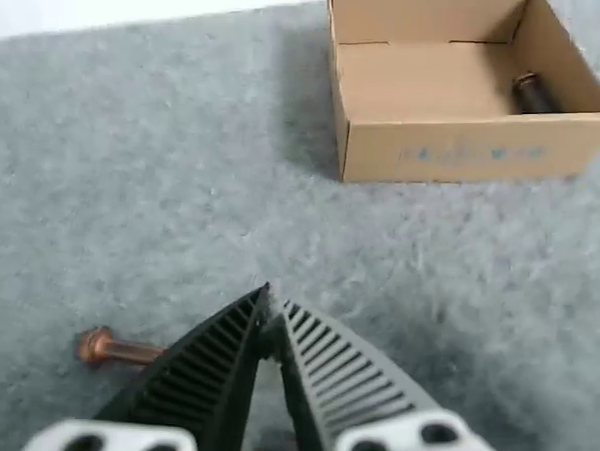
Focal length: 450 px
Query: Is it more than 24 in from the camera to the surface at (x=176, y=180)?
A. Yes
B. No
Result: B
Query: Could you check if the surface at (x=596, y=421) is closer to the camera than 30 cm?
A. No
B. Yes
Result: B
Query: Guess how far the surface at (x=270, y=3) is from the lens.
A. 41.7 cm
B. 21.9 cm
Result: A
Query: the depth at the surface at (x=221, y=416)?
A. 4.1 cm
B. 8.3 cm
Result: B
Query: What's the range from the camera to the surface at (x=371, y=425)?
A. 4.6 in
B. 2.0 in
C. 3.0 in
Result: C
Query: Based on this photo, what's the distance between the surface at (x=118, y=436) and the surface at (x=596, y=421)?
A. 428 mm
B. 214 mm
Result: B
